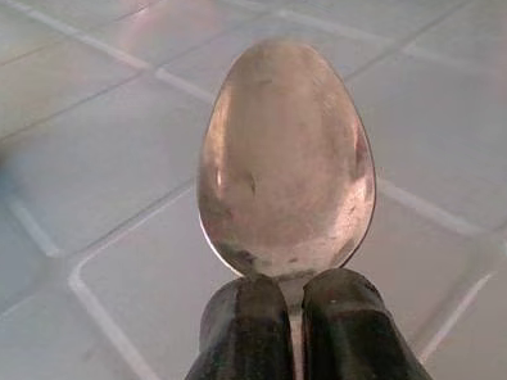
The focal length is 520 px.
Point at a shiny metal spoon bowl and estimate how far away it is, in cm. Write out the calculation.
Position in the image: (284, 161)
Endpoints: (286, 40), (286, 276)
Size in pixels = 276 − 40 = 236 px
Real size ≈ 5.5 cm
Distance = focal length × real size ÷ size in pixels = 520 × 5.5 ÷ 236 = 12.1 cm
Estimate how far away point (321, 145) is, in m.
0.121
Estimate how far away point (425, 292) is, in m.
0.136
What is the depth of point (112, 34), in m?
0.345
